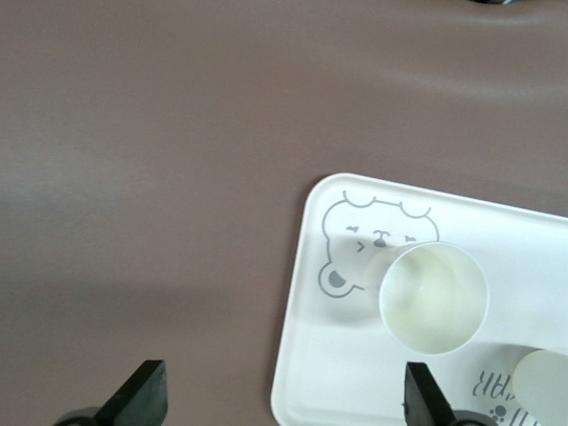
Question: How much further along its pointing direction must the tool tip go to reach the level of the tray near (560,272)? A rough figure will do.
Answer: 8 in

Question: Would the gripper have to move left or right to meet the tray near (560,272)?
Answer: right

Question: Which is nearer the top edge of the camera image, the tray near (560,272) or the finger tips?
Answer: the tray near (560,272)

